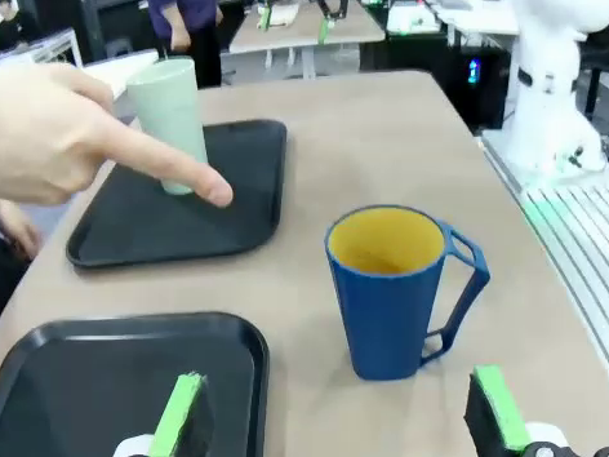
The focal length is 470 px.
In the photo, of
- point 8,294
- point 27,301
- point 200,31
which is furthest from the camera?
point 200,31

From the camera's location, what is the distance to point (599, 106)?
296.0cm

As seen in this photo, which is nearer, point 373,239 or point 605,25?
point 373,239

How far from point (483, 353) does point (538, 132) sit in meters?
0.570

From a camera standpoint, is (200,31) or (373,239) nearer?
(373,239)

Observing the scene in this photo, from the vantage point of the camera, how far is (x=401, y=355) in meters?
0.317

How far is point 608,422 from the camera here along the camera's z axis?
276mm

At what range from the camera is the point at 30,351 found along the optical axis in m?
0.394

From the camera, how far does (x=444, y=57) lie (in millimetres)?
1783

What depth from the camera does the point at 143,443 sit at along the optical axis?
10.3 cm

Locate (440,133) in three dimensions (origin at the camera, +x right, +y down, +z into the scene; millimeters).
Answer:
(204, -145, 676)

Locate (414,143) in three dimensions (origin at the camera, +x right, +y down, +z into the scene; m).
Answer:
(0.158, -0.123, 0.655)

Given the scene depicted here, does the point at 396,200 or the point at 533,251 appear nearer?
the point at 533,251

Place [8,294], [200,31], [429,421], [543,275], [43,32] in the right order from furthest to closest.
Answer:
1. [43,32]
2. [200,31]
3. [8,294]
4. [543,275]
5. [429,421]

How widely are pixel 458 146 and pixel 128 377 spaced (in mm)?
521

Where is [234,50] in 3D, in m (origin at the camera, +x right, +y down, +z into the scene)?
(-0.277, -0.683, 1.704)

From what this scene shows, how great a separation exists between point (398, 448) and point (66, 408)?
272mm

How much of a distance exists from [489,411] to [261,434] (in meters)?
0.226

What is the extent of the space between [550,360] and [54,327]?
1.487 feet

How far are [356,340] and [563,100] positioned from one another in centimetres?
66.6

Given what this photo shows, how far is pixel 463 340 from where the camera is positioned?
14.30 inches

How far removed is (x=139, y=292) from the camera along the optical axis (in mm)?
457

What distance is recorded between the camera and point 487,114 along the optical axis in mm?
2668
